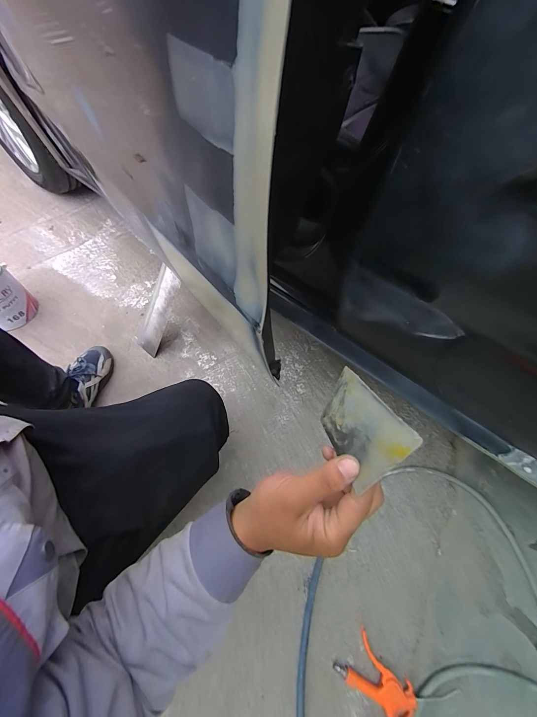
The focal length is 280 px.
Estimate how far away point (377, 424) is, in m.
0.257
